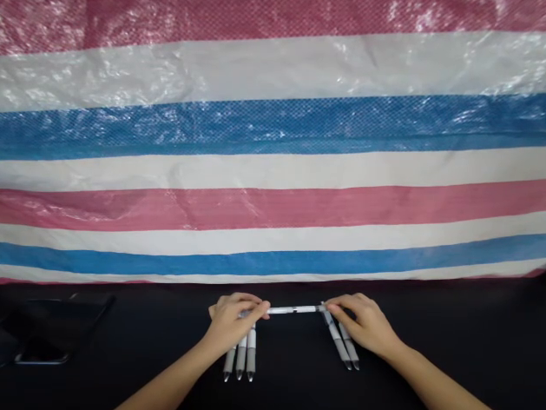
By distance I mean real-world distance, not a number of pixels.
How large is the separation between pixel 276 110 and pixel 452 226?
0.337 metres

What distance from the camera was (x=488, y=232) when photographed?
17.73 inches

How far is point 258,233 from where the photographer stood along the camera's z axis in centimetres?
38.4

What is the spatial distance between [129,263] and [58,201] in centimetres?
15.3

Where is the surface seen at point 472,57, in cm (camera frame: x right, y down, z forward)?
(17.4, -16.7, 29.3)

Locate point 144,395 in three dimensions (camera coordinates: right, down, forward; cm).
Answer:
(-13.4, 26.3, 23.5)

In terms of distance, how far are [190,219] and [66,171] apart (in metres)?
0.178

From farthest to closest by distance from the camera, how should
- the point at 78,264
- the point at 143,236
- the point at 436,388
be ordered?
the point at 78,264 → the point at 143,236 → the point at 436,388

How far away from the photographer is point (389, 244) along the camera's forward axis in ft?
1.382

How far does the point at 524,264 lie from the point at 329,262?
0.392 m

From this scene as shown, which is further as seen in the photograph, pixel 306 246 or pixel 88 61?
pixel 306 246

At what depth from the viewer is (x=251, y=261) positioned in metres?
0.419

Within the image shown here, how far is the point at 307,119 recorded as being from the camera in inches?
12.11

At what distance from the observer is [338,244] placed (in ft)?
1.331

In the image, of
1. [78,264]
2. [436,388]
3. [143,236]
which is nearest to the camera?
[436,388]

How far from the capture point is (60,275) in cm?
45.0

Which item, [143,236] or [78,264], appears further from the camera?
[78,264]

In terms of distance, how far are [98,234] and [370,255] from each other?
0.409 m

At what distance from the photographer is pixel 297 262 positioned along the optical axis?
42.9cm

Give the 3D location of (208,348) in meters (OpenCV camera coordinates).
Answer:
(-0.082, 0.242, 0.309)

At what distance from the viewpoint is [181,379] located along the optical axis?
0.263 metres

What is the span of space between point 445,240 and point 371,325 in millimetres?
214

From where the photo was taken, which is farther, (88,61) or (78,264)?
(78,264)
